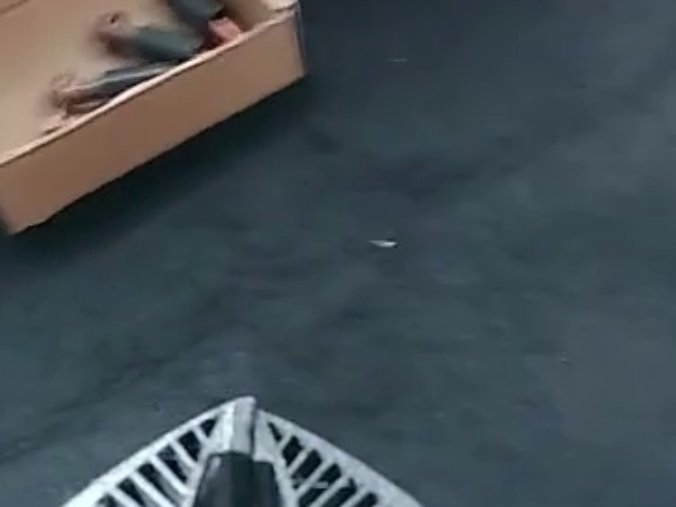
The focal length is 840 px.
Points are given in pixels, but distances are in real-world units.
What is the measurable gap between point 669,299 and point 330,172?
0.156 metres

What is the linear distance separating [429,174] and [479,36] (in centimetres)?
9.8

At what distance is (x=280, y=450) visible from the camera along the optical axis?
0.111 m

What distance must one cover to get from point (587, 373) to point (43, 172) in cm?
24.5

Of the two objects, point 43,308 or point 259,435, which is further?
point 43,308

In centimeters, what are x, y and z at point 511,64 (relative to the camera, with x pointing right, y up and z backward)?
(8.6, 9.4, -43.0)

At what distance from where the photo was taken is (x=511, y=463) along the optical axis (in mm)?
307

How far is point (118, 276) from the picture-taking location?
37.0cm

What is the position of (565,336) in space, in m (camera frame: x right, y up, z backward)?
(0.089, -0.033, -0.336)

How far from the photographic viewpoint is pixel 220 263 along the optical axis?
37.0 centimetres

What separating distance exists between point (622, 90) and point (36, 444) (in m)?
0.309

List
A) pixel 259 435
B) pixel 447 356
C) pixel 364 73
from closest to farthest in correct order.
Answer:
pixel 259 435
pixel 447 356
pixel 364 73

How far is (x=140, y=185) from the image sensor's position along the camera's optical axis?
0.401 m

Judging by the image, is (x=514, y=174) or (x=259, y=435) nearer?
(x=259, y=435)

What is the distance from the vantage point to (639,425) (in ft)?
1.026

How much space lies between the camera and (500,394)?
324mm

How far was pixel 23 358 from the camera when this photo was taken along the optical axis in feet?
1.143

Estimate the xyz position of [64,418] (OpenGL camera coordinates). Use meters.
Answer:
(-0.108, -0.065, -0.330)

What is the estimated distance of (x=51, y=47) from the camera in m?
0.468

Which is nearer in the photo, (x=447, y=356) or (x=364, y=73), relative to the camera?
(x=447, y=356)

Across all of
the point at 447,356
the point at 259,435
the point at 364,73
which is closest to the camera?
the point at 259,435

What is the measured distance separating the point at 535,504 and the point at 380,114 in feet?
0.660

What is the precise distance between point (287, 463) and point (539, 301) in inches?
9.85
